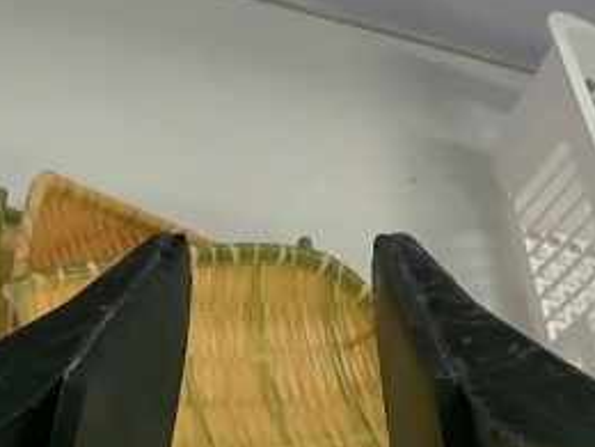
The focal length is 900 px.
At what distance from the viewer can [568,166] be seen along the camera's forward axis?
0.64 m

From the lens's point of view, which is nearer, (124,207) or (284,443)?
(284,443)

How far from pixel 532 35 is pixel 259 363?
60.7 centimetres

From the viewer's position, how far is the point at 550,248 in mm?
721

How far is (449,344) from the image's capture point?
0.309ft

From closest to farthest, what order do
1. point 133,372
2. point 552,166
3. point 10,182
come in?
1. point 133,372
2. point 10,182
3. point 552,166

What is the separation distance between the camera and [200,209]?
0.60 m

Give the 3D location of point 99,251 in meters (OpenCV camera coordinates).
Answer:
(-0.108, 0.014, 0.492)

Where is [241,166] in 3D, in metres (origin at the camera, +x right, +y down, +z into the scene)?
(-0.040, -0.042, 0.649)

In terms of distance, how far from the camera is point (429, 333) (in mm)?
98

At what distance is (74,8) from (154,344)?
23.99 inches

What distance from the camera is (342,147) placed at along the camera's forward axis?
71.3 centimetres

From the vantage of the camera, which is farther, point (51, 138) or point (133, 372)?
point (51, 138)

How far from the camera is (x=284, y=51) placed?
30.02 inches

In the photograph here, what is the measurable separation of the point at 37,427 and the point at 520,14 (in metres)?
0.92

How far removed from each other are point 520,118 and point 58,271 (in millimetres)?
403

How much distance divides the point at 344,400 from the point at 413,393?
0.40 m

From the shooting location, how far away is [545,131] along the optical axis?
0.66m

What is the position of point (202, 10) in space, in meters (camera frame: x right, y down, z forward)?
(-0.080, -0.181, 0.750)

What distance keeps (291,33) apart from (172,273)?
2.215ft

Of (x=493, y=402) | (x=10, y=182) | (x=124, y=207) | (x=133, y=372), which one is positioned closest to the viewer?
(x=493, y=402)

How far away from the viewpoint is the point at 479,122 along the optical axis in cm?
82.7

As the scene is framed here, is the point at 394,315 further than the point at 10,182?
No
